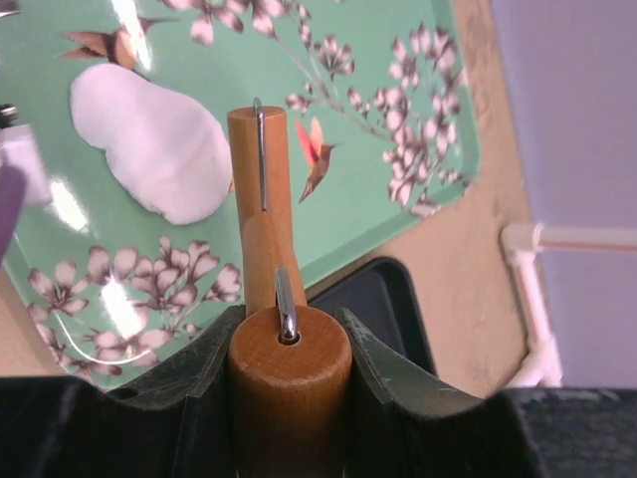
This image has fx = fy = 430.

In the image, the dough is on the left.
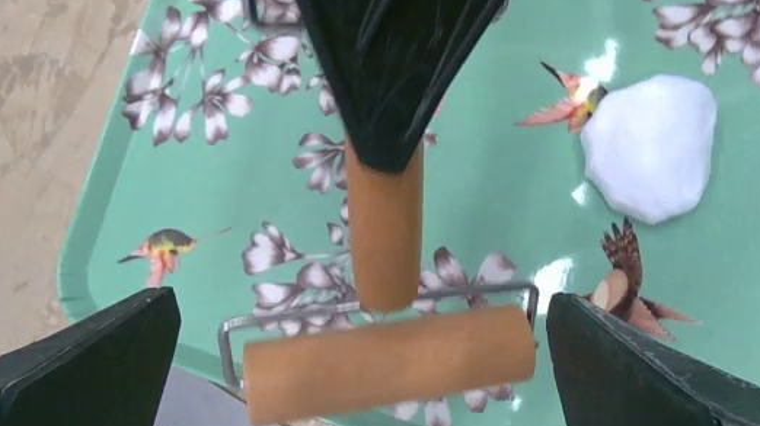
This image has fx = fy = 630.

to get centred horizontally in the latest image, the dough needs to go left.
